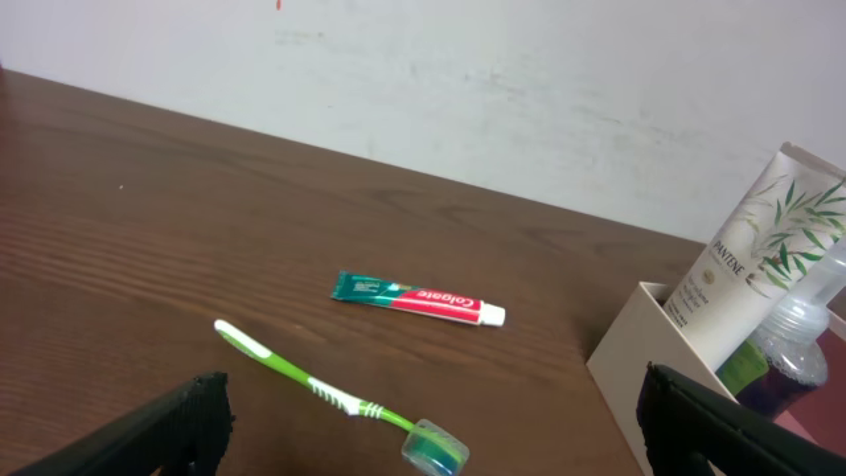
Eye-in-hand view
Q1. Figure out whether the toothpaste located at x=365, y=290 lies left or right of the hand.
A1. Left

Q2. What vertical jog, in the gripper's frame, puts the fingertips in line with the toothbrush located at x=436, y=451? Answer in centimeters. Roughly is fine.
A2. Down 15 cm

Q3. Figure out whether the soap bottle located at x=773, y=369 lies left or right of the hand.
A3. Right

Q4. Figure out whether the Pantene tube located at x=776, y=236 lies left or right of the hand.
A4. Right

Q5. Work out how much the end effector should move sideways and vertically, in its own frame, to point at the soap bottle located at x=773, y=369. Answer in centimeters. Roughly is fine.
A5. Right 21 cm, then down 11 cm

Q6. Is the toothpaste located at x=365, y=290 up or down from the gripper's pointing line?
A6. Down

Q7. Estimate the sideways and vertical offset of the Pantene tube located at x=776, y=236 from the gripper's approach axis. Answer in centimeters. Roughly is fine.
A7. Right 20 cm, then down 3 cm

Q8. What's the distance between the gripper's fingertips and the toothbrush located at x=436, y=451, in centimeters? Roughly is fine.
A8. 18 cm

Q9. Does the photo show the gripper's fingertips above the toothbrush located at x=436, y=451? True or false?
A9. True

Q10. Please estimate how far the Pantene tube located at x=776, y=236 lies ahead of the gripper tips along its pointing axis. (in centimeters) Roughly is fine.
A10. 14 cm

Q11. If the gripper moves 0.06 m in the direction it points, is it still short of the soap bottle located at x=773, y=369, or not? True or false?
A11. True

